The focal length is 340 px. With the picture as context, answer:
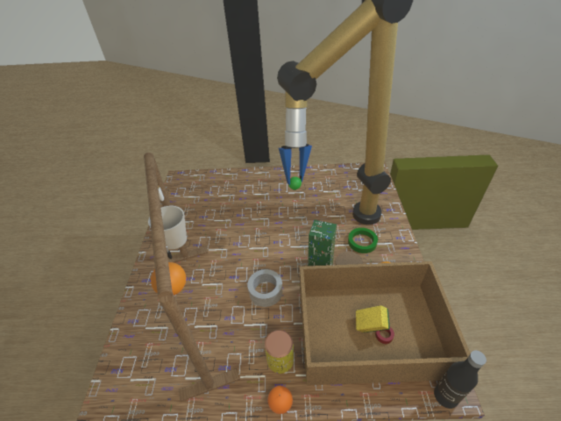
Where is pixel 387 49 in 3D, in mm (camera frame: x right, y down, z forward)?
(272, -411, 876)

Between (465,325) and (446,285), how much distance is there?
24.7 cm

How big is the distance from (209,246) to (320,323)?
1.640 feet

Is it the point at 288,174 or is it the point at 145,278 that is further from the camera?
the point at 145,278

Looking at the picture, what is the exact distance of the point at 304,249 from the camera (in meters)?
1.247

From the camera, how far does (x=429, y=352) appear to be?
0.958m

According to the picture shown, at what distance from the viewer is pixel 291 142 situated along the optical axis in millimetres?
1014

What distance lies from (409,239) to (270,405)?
0.753 m

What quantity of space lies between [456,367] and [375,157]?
2.097ft

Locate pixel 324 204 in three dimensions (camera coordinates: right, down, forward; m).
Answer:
(0.183, -0.024, 1.414)

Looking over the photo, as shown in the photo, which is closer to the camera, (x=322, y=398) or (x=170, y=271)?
(x=170, y=271)

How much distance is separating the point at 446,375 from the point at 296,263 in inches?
21.91

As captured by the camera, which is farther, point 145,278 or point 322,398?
point 145,278

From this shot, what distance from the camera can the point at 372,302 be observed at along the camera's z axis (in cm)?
107.8

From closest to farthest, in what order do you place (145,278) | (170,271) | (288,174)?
(170,271) < (288,174) < (145,278)

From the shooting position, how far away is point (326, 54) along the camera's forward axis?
89.1cm

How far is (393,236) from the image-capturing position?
1275 mm

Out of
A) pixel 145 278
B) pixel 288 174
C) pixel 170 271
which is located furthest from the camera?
pixel 145 278

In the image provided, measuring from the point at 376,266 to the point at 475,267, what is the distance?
1.332 meters

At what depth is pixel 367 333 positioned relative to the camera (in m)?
1.004

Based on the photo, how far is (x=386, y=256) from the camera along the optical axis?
120.9 centimetres

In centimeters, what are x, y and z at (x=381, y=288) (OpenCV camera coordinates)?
(32.9, 25.2, 111.4)

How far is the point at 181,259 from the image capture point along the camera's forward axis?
1.226 metres
